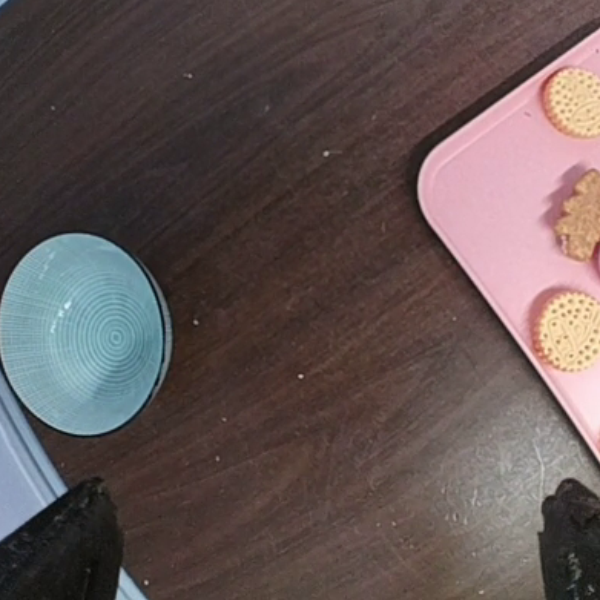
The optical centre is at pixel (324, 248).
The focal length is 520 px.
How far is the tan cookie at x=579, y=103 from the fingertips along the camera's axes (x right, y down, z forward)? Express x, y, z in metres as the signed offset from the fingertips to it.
[0.159, -0.144, 0.197]

